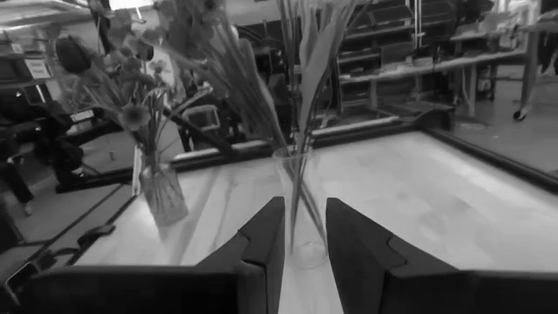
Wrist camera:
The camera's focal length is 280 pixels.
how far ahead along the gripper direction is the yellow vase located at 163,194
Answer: 34 centimeters.
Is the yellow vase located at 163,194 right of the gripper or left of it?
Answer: Left.
